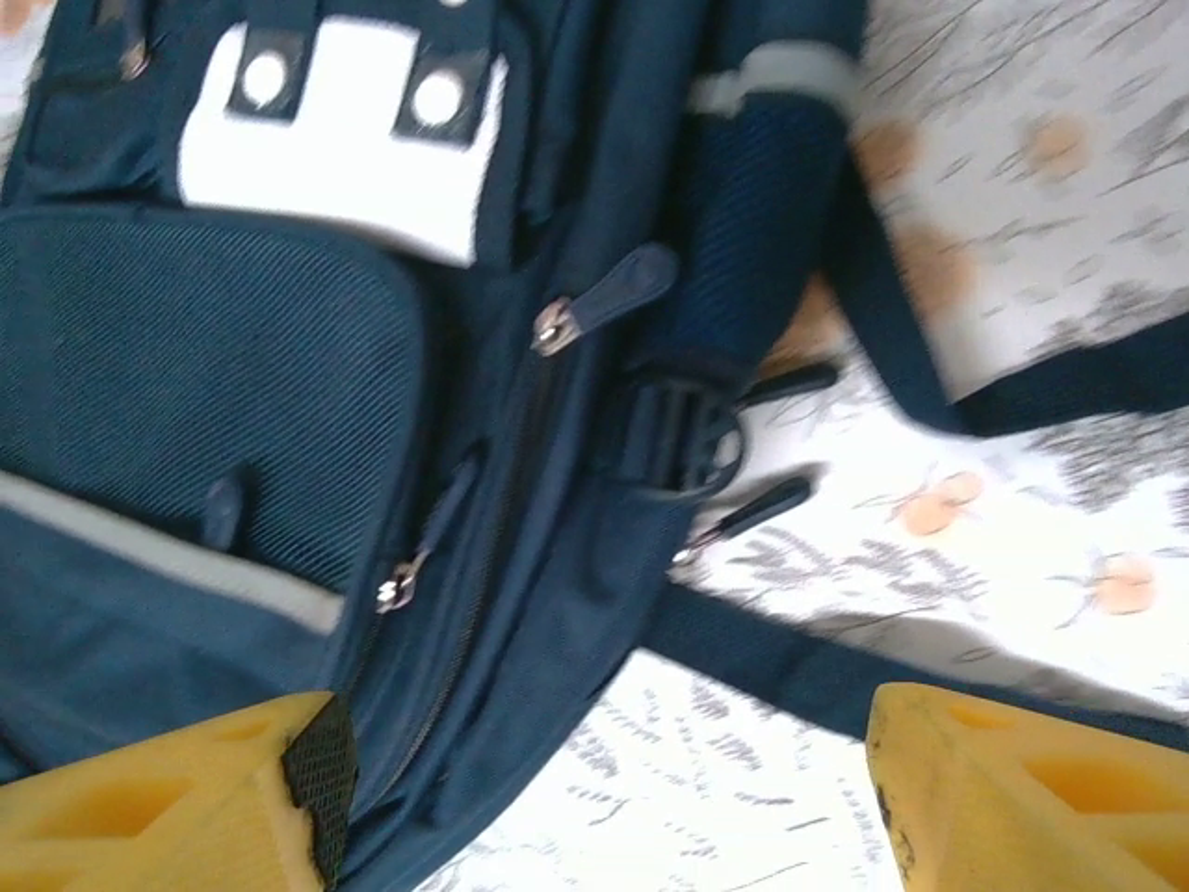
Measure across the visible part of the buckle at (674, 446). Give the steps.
Real span ≈ 3.1 cm
Edge pixels: (659, 496), (695, 379)
Span in pixels = √((695 - 659)² + (496 - 379)²) = 122 px
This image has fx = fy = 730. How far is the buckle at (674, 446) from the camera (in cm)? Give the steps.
Distance from the camera = focal length × real span / span in pixels = 730 × 3.1 / 122 = 18.5 cm
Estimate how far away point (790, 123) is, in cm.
17.7
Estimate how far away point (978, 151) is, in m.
0.201
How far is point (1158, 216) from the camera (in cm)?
18.2
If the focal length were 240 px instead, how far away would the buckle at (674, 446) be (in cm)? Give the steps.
Distance from the camera = focal length × real span / span in pixels = 240 × 3.1 / 122 = 6.1 cm
